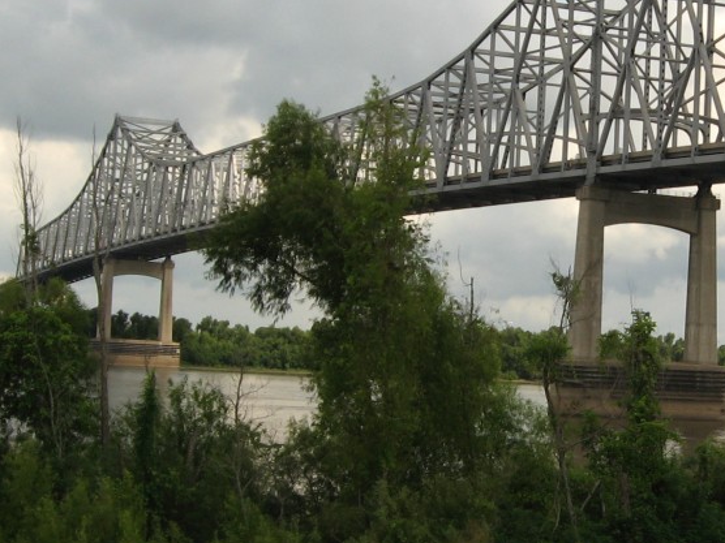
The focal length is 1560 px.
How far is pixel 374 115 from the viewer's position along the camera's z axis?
94.6 feet

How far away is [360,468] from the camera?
26.1 meters

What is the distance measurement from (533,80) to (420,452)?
5090 cm

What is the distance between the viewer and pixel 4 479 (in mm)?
25694

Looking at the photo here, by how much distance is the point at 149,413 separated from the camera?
2728 centimetres

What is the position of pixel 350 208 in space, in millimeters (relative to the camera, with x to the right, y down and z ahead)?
(-205, -1086, 27237)

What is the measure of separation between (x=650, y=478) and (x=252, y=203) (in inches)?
350

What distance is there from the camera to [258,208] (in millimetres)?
28325

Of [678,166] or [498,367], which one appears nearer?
[498,367]

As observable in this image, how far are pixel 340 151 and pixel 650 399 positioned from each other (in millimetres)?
7313

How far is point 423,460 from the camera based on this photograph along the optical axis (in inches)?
1061

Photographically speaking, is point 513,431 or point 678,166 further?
point 678,166

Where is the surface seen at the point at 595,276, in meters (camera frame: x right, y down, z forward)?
(9.28, 0.22, 61.90)

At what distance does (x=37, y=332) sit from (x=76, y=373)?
3.37 ft

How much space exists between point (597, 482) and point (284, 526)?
562 centimetres

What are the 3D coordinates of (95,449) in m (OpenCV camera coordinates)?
(-4.55, 3.07, 27.84)

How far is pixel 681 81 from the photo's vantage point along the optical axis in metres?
65.0

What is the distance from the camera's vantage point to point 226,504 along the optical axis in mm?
25075

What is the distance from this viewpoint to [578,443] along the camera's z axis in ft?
89.8

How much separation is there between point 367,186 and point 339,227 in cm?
85
